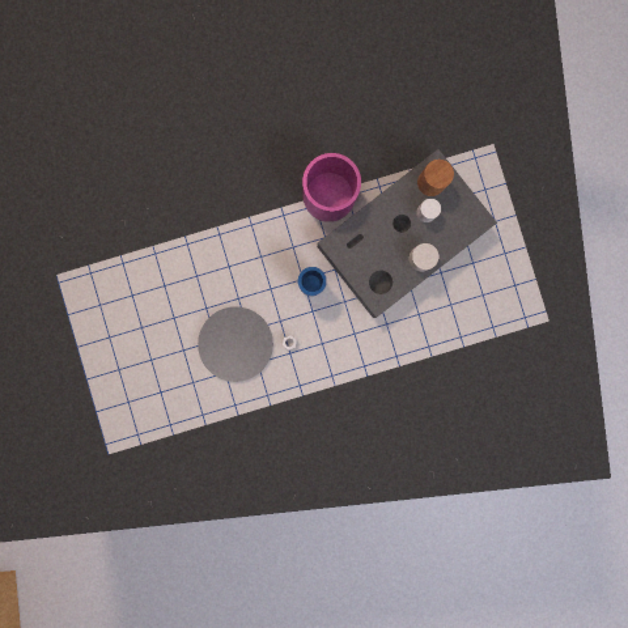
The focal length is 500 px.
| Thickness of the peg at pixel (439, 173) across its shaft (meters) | 0.033 m |
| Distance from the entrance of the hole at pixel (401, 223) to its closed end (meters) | 0.023 m |
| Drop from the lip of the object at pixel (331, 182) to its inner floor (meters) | 0.058 m |
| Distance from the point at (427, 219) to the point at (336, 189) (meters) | 0.120 m |
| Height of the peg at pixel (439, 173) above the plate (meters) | 0.035 m |
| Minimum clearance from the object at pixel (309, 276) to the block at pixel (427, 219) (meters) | 0.018 m |
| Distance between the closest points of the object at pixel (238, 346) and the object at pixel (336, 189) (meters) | 0.141 m |
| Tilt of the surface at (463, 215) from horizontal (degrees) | 0° |
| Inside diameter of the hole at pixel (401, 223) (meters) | 0.022 m |
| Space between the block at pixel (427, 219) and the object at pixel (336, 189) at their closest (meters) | 0.008 m |
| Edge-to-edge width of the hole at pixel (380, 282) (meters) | 0.029 m |
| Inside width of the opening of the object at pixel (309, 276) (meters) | 0.025 m |
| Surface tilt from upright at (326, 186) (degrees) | 90° |
